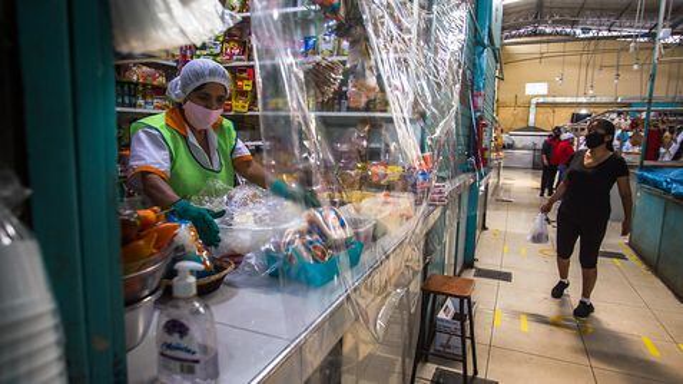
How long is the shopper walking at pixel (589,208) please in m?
1.53

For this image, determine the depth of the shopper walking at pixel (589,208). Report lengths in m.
4.03

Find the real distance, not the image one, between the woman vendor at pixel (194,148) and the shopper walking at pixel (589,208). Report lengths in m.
3.07

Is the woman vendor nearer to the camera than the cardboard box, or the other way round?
woman vendor

